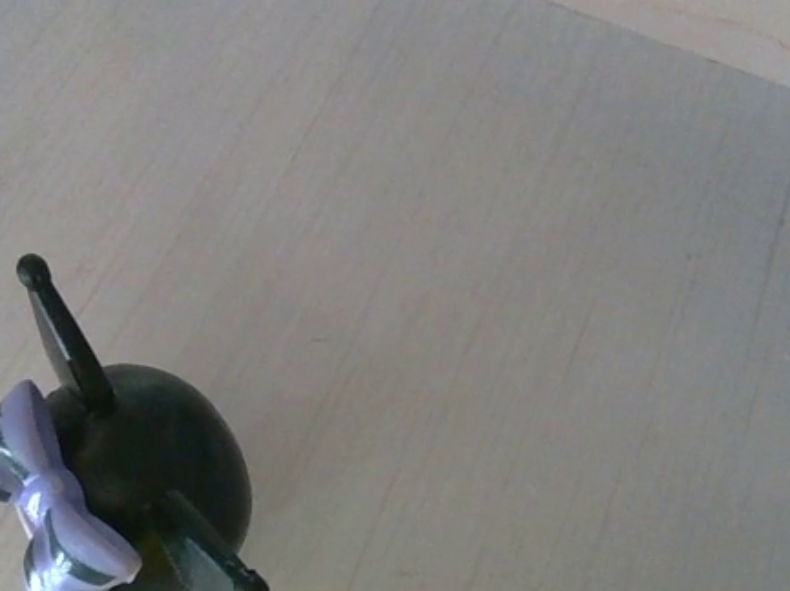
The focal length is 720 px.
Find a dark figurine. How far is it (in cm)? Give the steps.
Pixel: (123, 467)
Endpoints: (11, 502), (204, 399)
Size in the image = sqrt((204 - 11)^2 + (502 - 399)^2) = 219 px
Actual size: about 3.0 cm
Depth = focal length * actual size / size in the image = 720 * 3.0 / 219 = 9.9 cm
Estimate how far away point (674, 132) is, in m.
0.17
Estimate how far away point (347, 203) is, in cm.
16.7
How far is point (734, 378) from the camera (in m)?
0.15
